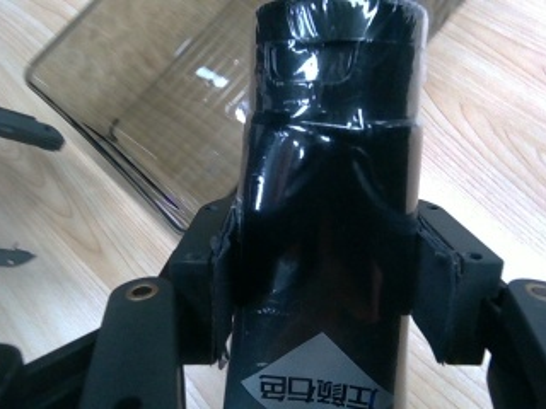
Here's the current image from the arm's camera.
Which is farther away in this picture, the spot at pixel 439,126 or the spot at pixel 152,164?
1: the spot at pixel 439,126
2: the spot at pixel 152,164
2: the spot at pixel 152,164
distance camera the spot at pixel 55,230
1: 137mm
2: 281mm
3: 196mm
2: 281mm
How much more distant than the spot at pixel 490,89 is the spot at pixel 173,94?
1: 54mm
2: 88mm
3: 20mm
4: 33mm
1: 54mm
